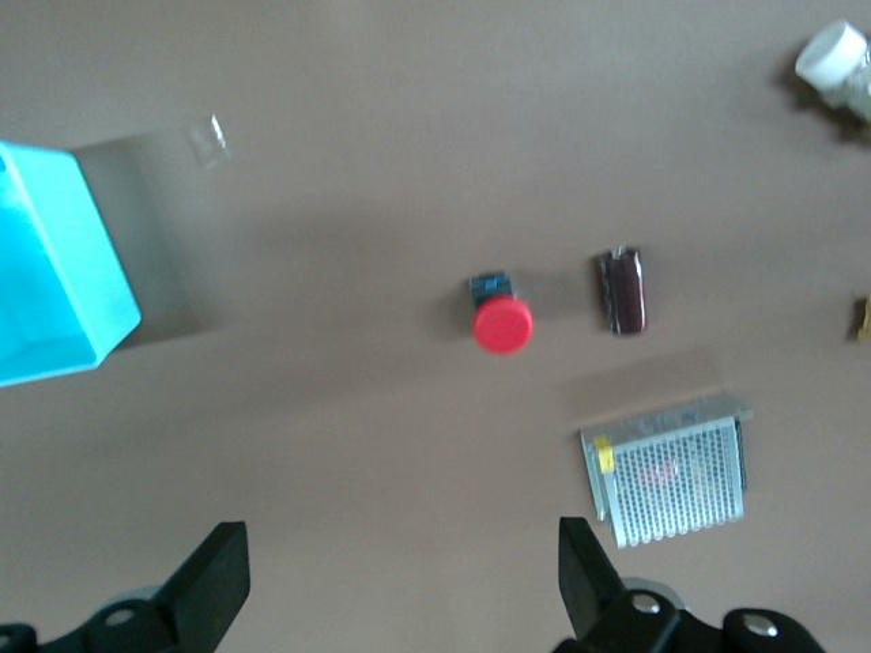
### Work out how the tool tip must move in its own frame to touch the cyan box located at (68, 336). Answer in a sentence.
It's 283 mm left, 37 mm up and 252 mm forward.

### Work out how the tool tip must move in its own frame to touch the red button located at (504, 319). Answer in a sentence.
It's 51 mm right, 56 mm up and 176 mm forward.

